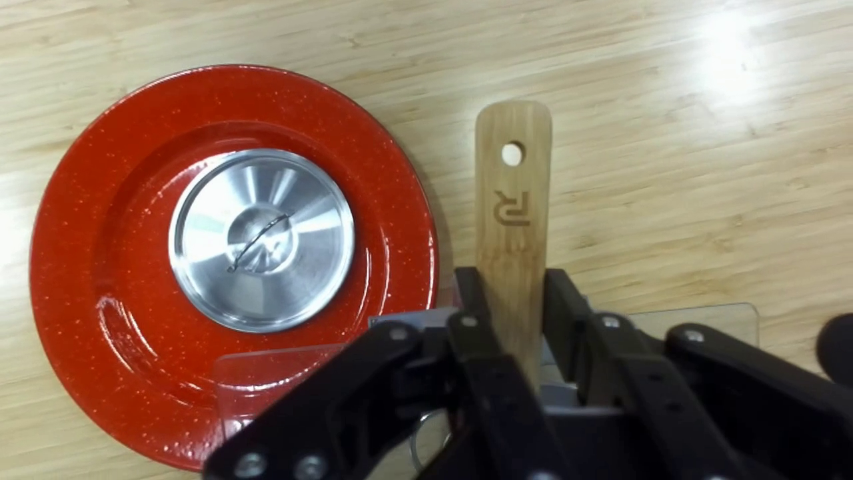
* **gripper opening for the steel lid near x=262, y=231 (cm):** 12
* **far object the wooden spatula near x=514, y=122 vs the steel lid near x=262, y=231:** steel lid
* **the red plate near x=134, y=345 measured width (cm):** 25
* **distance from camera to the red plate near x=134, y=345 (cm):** 32
